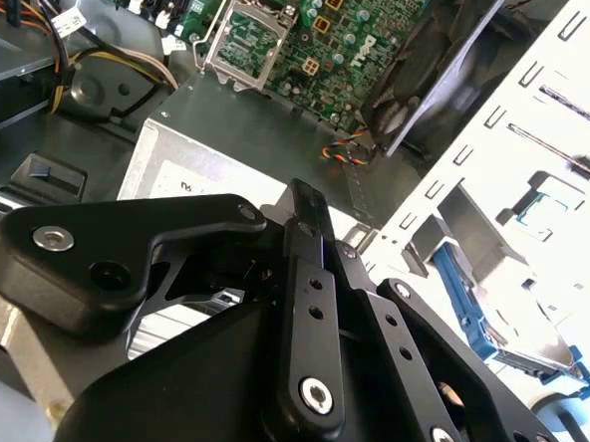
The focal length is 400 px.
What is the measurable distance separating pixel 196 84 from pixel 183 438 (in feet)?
0.849

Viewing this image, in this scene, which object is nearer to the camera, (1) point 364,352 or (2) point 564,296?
(1) point 364,352

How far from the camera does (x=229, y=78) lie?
0.301 m

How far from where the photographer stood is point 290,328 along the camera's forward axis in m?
0.075

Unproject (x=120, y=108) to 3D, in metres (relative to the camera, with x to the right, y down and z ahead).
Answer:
(-0.157, -0.102, 0.348)

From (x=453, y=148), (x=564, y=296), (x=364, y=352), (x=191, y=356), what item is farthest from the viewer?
(x=564, y=296)

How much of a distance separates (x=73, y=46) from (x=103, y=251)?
309 millimetres

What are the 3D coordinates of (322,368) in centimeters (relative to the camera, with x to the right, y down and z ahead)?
(0.5, 2.5, 6.8)

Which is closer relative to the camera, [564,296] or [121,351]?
[121,351]

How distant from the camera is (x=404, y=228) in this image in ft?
0.712

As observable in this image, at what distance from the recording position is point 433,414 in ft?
0.227

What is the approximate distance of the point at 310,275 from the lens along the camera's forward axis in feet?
0.313

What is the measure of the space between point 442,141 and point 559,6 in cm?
7.3

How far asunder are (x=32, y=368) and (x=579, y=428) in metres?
2.688

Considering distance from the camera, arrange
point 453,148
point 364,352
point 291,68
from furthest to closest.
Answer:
point 291,68, point 453,148, point 364,352

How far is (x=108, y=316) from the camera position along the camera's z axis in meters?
0.065

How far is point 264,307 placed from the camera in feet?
0.290

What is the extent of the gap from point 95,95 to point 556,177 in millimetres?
436

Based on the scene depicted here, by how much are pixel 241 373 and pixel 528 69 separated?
0.589 feet

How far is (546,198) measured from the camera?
15.06 inches

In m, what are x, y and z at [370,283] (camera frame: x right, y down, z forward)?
(0.022, 0.018, 0.116)

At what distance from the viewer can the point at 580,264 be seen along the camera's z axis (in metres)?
0.451

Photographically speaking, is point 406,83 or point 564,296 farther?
point 564,296
